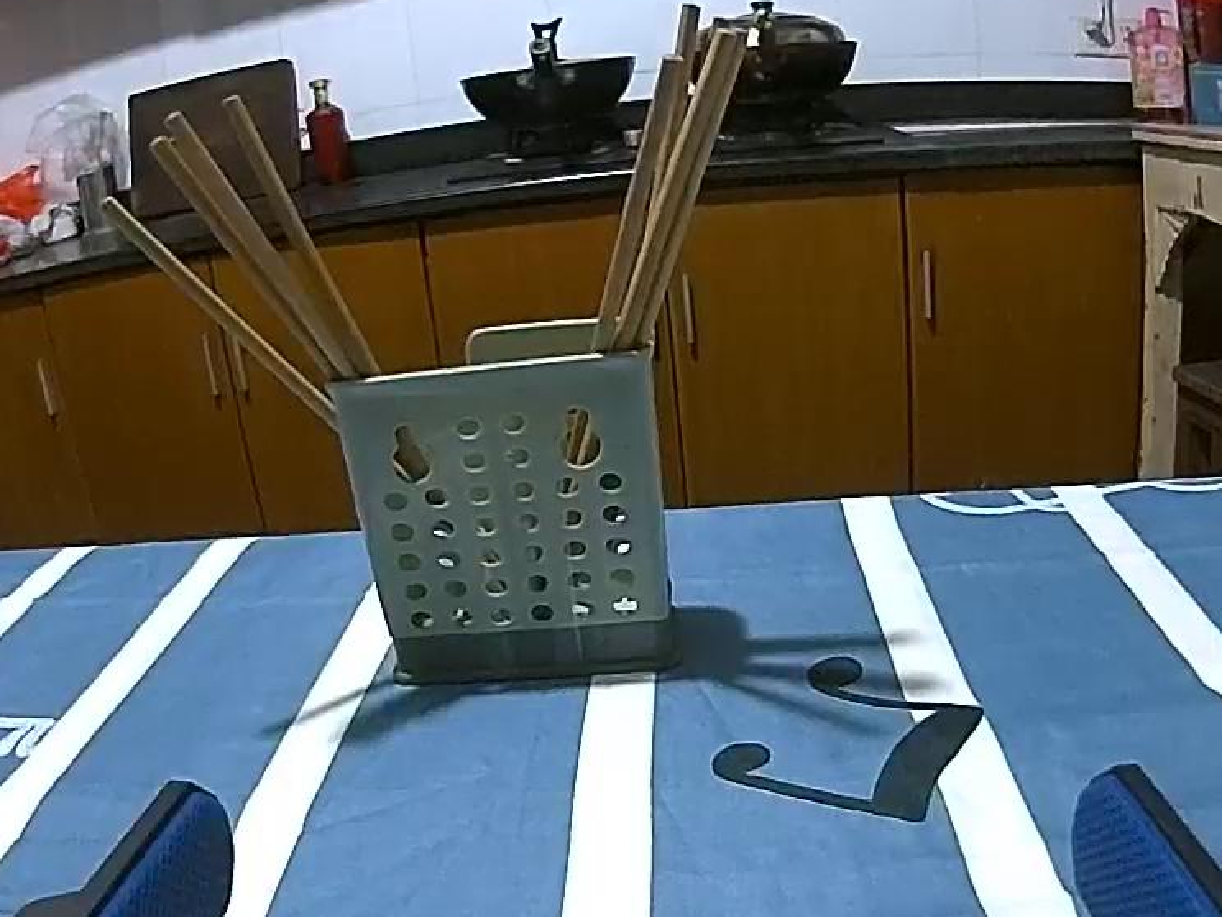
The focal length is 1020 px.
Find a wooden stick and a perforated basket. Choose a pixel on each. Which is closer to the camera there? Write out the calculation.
Wooden stick: at (306, 252), depth ≈ 37.2 cm
Perforated basket: at (506, 482), depth ≈ 41.3 cm
Comparison: 37.2 < 41.3
Closer: wooden stick
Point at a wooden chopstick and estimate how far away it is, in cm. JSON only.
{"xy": [178, 148], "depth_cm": 33.6}
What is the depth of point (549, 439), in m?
0.41
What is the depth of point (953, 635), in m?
0.45
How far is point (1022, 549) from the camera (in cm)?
52.1
